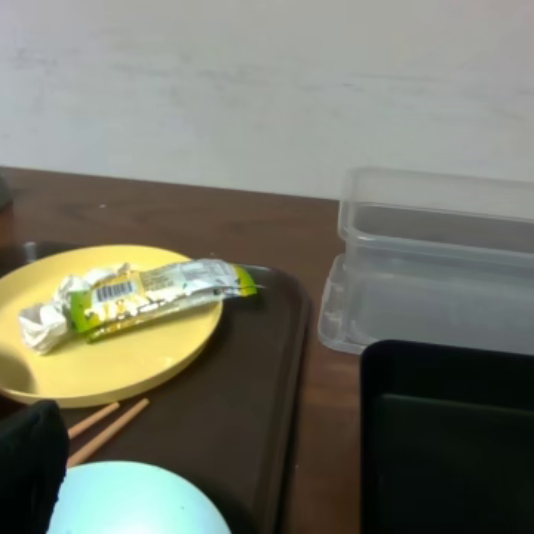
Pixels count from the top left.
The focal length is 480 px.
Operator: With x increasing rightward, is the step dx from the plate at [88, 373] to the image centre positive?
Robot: yes
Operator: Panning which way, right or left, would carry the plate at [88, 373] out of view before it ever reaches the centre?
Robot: right
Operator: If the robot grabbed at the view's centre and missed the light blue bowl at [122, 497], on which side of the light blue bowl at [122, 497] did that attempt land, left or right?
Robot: right
